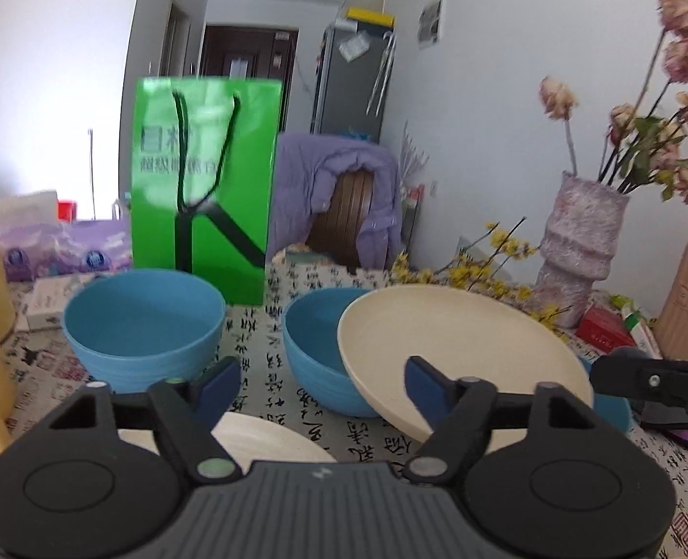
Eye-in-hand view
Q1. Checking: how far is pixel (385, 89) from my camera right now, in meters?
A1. 2.64

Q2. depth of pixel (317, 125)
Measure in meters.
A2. 2.77

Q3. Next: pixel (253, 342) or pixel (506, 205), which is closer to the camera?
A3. pixel (253, 342)

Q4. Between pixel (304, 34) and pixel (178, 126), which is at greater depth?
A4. pixel (304, 34)

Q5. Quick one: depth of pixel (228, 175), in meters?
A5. 0.37

